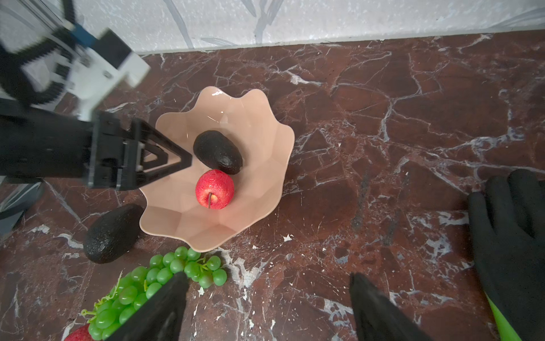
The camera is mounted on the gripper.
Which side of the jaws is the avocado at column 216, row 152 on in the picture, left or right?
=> left
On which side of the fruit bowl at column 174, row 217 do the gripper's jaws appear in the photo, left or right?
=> right
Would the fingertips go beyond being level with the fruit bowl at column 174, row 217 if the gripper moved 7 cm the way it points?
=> no
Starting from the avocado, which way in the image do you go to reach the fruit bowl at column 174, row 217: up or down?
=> down
